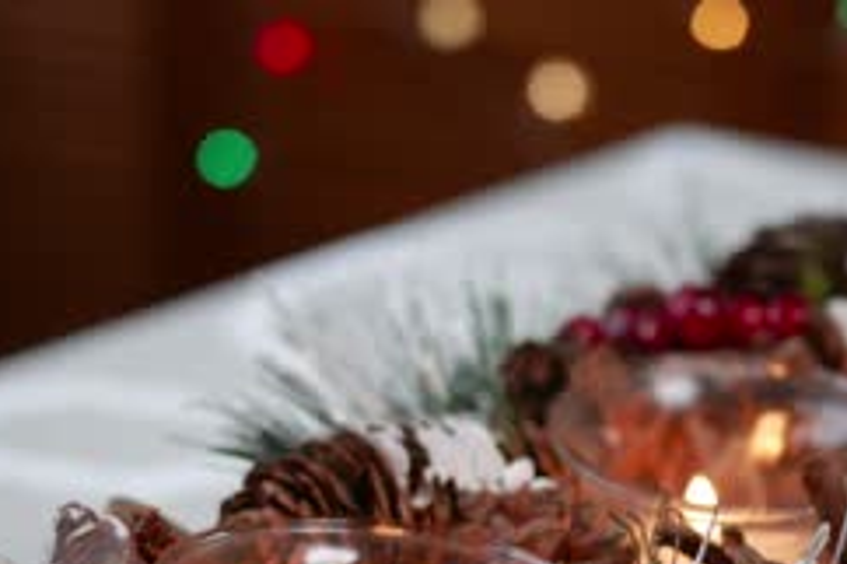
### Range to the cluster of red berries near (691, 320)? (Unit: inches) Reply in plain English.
The cluster of red berries near (691, 320) lies at roughly 27.8in from the camera.

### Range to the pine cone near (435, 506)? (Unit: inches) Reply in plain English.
The pine cone near (435, 506) lies at roughly 23.8in from the camera.

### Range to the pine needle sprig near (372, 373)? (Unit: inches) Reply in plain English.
The pine needle sprig near (372, 373) lies at roughly 29.6in from the camera.

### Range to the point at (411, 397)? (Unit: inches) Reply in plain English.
The point at (411, 397) lies at roughly 28.2in from the camera.

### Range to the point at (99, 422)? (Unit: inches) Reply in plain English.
The point at (99, 422) lies at roughly 30.5in from the camera.

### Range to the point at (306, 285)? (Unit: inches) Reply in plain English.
The point at (306, 285) lies at roughly 34.5in from the camera.

